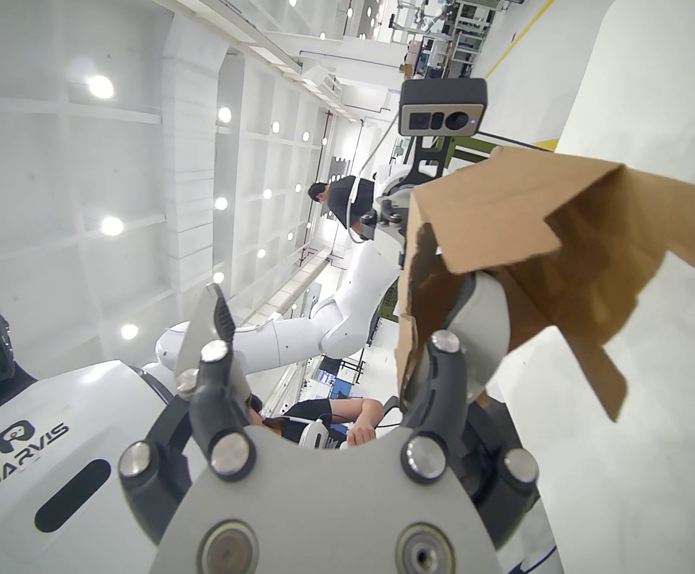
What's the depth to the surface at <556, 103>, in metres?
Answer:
Roughly 1.290 metres.
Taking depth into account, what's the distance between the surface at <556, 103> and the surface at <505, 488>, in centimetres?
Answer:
I'd say 192.3 centimetres.
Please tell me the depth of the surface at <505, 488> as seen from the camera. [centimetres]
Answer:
Depth: 6.3 centimetres.
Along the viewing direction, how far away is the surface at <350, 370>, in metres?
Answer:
4.810 metres, roughly.
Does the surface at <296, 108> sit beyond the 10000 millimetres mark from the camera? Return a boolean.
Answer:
false
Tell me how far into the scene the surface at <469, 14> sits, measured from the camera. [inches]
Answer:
It's 102.1 inches away.
